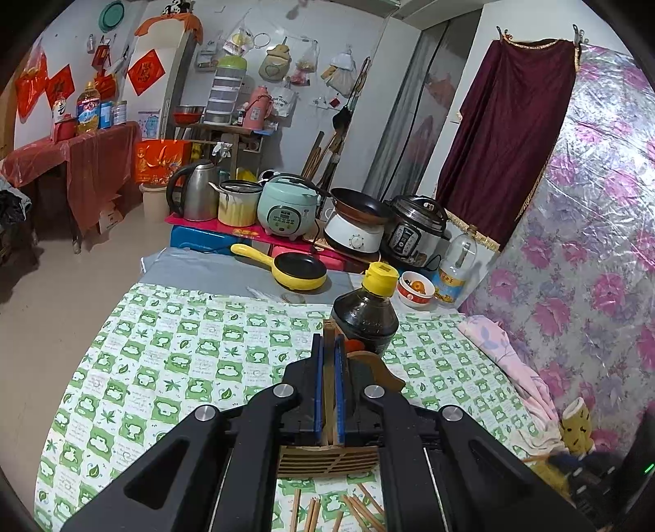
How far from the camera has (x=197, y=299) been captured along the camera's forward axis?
51.2 cm

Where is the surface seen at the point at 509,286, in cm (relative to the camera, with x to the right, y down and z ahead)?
(57.4, 2.2, 65.4)

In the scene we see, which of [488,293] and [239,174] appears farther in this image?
[239,174]

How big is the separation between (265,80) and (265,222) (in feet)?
5.69

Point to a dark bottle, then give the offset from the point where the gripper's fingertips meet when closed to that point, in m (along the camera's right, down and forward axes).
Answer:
(364, 319), offset (0.035, 0.005, 0.113)

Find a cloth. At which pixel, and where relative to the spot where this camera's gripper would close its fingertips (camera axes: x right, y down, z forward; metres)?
(172,360), offset (-0.265, 0.104, 0.223)

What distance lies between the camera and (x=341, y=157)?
205.0 centimetres

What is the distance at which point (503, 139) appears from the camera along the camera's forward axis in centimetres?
67.5

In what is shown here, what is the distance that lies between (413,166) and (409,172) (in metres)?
0.08

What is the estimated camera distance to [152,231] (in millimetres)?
1488

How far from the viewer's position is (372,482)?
27.3 centimetres

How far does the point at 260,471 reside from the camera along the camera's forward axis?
46 mm

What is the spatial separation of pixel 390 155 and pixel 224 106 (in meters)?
1.50

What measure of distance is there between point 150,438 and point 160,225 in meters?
1.80

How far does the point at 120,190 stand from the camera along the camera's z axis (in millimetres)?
1364

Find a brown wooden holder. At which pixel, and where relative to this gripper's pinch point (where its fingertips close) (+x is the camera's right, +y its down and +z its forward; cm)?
(328, 460), offset (-0.1, 17.1, 10.1)

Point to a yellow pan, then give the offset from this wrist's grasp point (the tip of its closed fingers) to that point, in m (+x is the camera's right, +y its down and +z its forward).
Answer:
(295,270), offset (-0.089, -0.057, 0.535)

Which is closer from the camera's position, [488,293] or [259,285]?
[259,285]

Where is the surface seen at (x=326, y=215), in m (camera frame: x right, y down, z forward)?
(-0.008, -0.245, 0.956)

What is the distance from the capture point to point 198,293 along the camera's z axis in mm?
529

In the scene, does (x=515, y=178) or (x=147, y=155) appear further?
(x=147, y=155)
